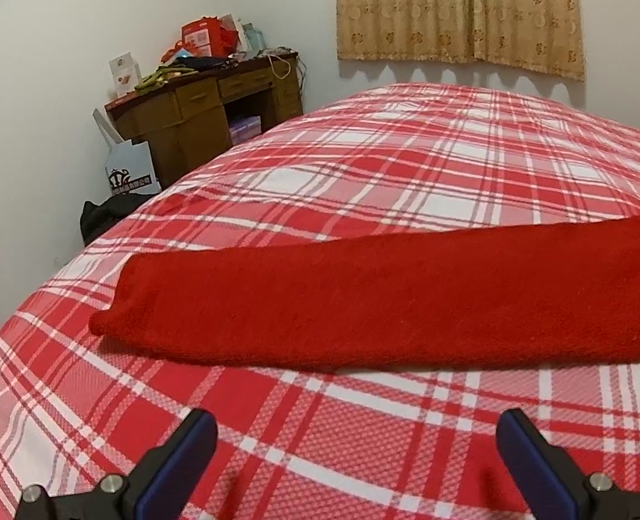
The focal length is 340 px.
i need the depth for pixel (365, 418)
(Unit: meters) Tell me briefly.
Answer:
The depth at pixel (365, 418) is 0.131 m.
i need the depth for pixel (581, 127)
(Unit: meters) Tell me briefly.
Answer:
The depth at pixel (581, 127) is 0.576 m.
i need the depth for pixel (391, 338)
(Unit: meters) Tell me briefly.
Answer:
The depth at pixel (391, 338) is 0.161 m.
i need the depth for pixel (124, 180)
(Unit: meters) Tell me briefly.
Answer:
The depth at pixel (124, 180) is 1.555 m.
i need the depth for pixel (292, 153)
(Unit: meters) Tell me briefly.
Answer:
The depth at pixel (292, 153) is 0.424 m.
